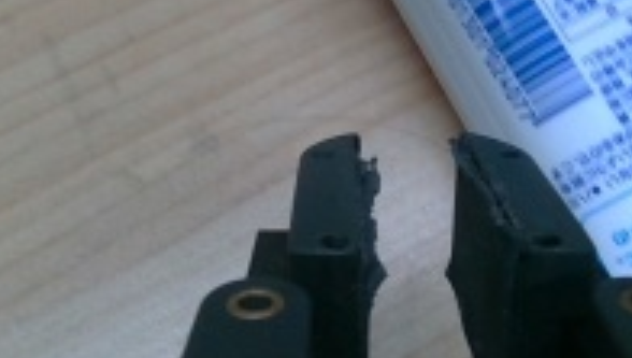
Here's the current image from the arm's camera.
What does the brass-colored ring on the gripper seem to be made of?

It seems to be made of metal.

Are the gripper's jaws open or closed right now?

The jaws are open, with a gap between them.

From the camera's viewpoint, is the surface at (501,59) closer in than the surface at (249,295)?

No

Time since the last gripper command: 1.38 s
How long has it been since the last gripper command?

1.38 seconds

I'd like the distance from the camera to the surface at (233,49). A rough figure will do.

15 cm or so.

Where along the depth axis is the spot at (588,43), counting from the camera? A rough figure will do.

The spot at (588,43) sits about 12 cm away.

Find the distance between the surface at (556,343) and the camera. A rough figure will do.

Close to 8 cm.

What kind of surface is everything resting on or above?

It is a light surface with a wood-grain look.

